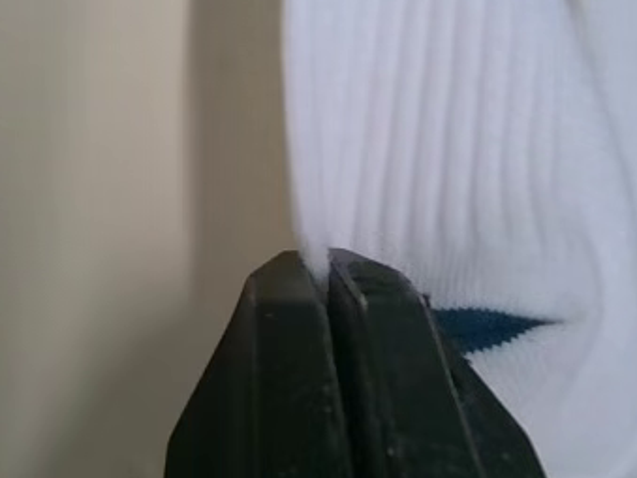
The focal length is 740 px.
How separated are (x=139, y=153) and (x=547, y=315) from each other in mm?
67

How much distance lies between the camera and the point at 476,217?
0.361 ft

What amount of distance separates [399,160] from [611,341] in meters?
0.045

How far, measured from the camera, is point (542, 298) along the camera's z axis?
113mm

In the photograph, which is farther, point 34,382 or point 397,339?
point 34,382

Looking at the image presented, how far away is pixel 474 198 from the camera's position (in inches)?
4.34

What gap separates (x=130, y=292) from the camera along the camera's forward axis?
0.364 ft

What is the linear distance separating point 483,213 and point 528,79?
0.024 meters

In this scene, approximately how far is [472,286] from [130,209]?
0.053 meters

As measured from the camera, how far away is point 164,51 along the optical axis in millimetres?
124

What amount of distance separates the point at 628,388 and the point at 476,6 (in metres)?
0.064

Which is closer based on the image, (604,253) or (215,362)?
(215,362)

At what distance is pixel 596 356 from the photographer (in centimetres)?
11.8

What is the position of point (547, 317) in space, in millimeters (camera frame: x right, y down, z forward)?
(34, 11, 113)

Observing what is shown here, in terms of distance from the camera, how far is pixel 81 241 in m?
0.111

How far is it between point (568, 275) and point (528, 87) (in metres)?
0.030

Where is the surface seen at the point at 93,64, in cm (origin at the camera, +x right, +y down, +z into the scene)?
(-3.8, -2.9, 12.0)

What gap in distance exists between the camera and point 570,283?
11.6cm

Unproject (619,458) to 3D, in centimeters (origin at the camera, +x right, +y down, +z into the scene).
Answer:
(4.6, 3.3, 11.9)

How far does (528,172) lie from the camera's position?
4.52 inches

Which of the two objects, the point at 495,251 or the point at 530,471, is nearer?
the point at 530,471
